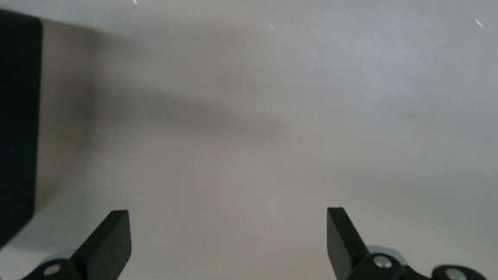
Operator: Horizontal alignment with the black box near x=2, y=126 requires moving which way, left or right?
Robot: Left, that's it.
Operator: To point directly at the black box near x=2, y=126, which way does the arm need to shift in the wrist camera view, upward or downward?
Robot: Go up.
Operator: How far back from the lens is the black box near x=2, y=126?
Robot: Roughly 28.2 centimeters.
